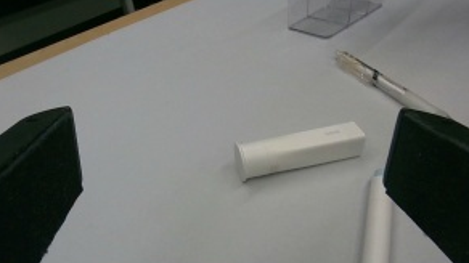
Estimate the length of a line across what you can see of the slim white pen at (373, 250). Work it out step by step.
Actual size ≈ 1.4 cm
Edges: (364, 250), (390, 252)
Size in the image = √((390 - 364)² + (252 - 250)²) = 26 px
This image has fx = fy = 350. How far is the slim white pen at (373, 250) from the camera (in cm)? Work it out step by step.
Depth = focal length · actual size / size in the image = 350 · 1.4 / 26 = 18.8 cm
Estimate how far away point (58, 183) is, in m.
0.080
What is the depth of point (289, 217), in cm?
22.0
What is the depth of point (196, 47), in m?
0.430
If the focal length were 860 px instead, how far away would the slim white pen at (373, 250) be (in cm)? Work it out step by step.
Depth = focal length · actual size / size in the image = 860 · 1.4 / 26 = 46.3 cm
